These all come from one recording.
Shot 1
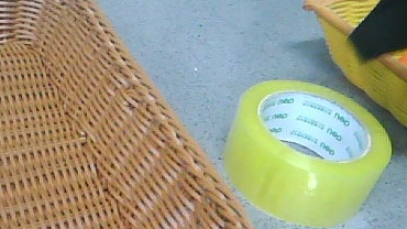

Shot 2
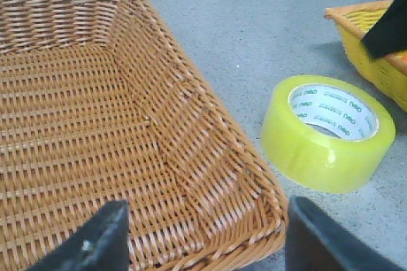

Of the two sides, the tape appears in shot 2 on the right.
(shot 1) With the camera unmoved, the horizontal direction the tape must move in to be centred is left.
